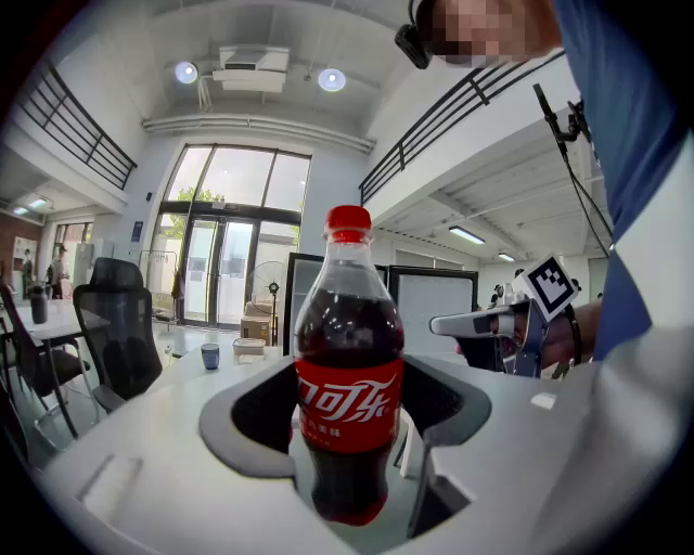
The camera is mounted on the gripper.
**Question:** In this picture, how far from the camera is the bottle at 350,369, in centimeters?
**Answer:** The bottle at 350,369 sits about 7.7 centimeters away.

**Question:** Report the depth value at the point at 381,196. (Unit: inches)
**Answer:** The depth is 104.5 inches.

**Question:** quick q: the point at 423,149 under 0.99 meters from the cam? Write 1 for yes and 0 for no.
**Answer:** 0

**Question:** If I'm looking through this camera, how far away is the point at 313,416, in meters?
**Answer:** It's about 0.081 meters away.

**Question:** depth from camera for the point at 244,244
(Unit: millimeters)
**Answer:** Somewhere near 3249 millimeters.

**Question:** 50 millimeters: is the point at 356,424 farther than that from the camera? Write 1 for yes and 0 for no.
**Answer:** 1

